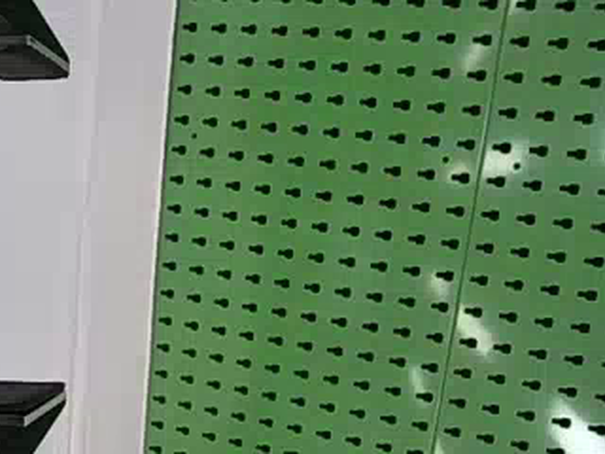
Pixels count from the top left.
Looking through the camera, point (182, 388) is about 701 mm away.
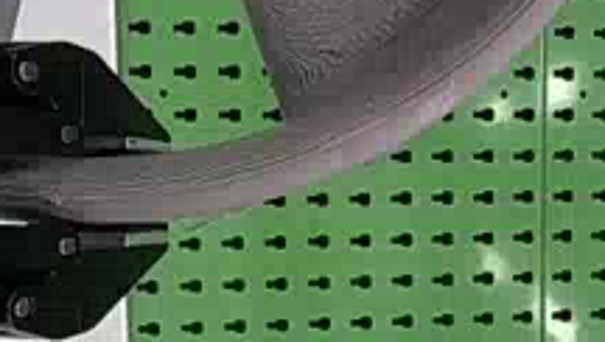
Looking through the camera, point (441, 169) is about 707 mm away.
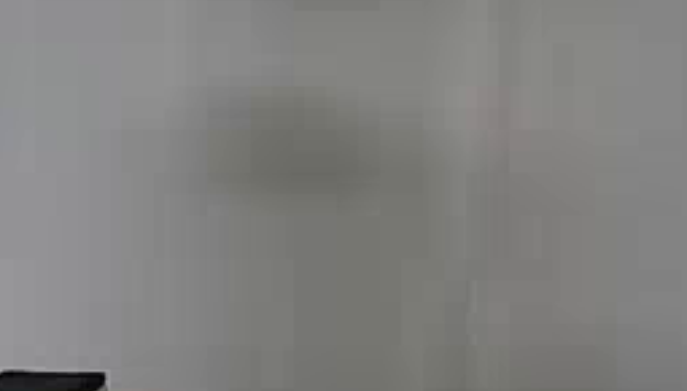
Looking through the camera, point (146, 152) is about 228 mm away.
